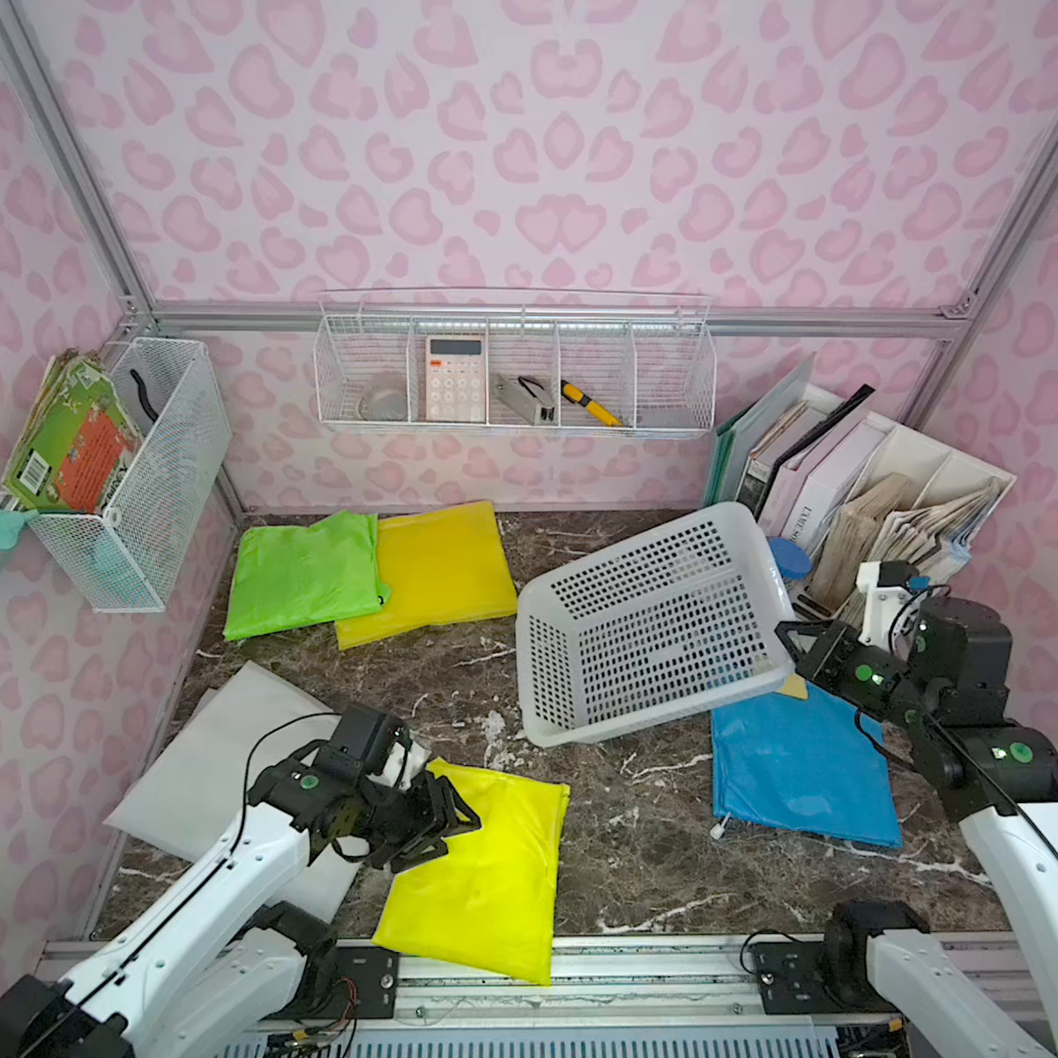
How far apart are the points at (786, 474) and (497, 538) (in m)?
0.504
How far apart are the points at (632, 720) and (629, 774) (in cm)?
17.0
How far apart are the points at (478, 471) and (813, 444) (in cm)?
57.5
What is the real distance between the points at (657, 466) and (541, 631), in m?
0.428
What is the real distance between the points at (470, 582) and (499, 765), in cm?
31.9
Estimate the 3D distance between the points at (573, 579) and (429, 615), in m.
0.251
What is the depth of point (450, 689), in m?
0.998
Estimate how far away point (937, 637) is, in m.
0.538
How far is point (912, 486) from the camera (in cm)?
98.2
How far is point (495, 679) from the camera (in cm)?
100.8
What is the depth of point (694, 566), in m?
0.930
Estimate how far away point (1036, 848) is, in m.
0.451
